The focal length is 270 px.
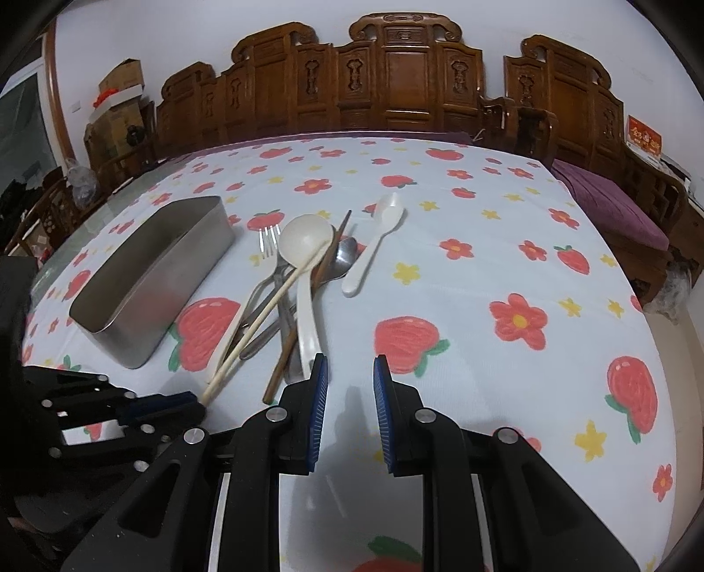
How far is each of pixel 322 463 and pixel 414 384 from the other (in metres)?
0.076

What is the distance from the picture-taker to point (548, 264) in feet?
0.763

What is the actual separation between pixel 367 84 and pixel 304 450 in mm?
1375

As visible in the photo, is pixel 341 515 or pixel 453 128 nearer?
pixel 341 515

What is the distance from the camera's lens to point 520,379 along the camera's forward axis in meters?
0.156

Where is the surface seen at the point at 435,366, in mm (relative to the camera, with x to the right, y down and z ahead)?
(57, 47, 172)

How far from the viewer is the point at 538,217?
0.972ft

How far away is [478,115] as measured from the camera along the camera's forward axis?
2.971ft

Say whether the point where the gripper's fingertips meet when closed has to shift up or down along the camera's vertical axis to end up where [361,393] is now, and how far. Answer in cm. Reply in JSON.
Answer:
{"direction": "down", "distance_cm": 2.5}

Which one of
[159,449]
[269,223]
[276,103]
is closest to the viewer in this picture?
[159,449]

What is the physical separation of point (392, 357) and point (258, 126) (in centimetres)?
151.4

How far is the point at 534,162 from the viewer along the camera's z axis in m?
0.473

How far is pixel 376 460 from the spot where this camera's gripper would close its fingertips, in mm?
59

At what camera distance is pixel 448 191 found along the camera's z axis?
349mm

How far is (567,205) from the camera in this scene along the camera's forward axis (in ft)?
1.063

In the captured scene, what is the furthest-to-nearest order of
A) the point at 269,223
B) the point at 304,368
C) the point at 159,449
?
the point at 269,223 → the point at 304,368 → the point at 159,449

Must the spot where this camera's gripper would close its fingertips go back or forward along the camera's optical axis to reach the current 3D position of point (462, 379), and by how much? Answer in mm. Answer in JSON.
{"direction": "forward", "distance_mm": 34}

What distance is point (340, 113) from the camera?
1.085 m

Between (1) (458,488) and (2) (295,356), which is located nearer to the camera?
(1) (458,488)

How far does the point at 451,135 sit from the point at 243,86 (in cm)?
115.3

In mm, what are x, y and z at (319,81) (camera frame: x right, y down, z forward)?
(-151, -1056, 1013)

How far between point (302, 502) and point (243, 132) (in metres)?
1.647

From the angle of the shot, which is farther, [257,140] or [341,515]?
[257,140]

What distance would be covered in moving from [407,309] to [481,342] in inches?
2.49

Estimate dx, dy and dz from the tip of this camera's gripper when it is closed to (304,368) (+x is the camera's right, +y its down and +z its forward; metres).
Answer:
(-0.031, 0.010, 0.040)

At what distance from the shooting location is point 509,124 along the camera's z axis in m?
0.500

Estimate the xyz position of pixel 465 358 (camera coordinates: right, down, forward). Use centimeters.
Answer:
(8.0, 4.3, 17.4)
